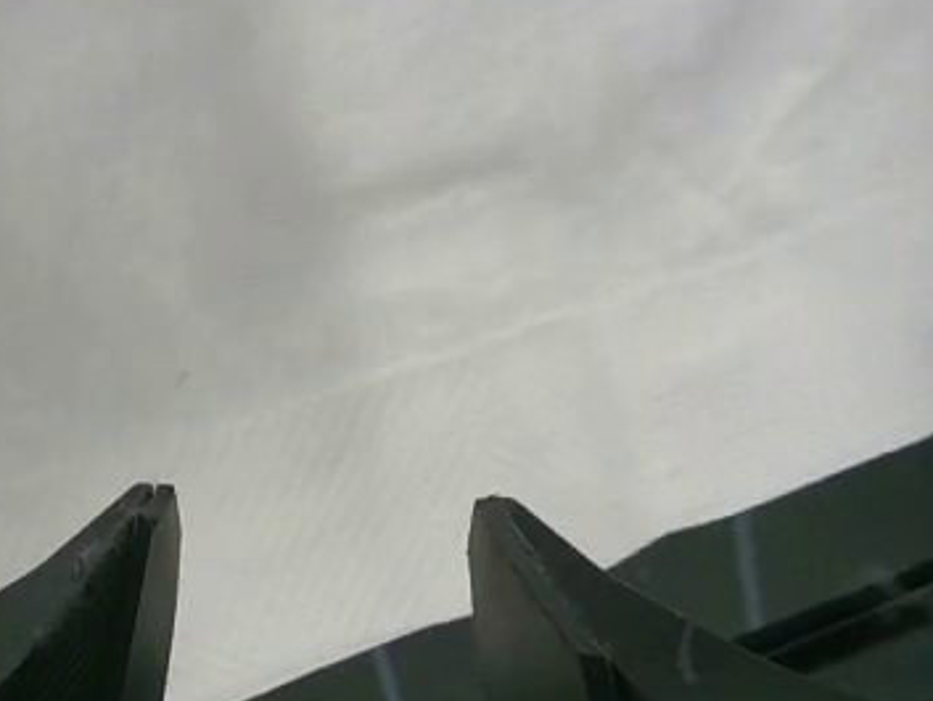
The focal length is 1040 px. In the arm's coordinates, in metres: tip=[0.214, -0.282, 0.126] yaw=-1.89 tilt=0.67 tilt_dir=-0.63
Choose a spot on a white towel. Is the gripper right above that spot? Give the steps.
White towel: pixel (352, 144)
Going straight down, the gripper lands at: (219, 363)
Error right in the picture ≈ 0.031 m
Error up in the picture ≈ 0.051 m
Picture right, in the arm's axes = (cos(yaw), sin(yaw)) = (cos(-1.89), sin(-1.89)) = (-0.314, -0.949)
Picture up, in the arm's axes = (-sin(yaw), cos(yaw)) = (0.949, -0.314)
Move = error right * picture right + error up * picture up = 0.031 * (-0.314, -0.949) + 0.051 * (0.949, -0.314) = (0.039, -0.045) m
New position = tip + move = (0.214, -0.282) + (0.039, -0.045) = (0.253, -0.327) m
Distance to move = sqrt(0.039^2 + (-0.045)^2) = 0.060 m
Lined up (within 0.02 m)? 0.060 >= 0.02, so no
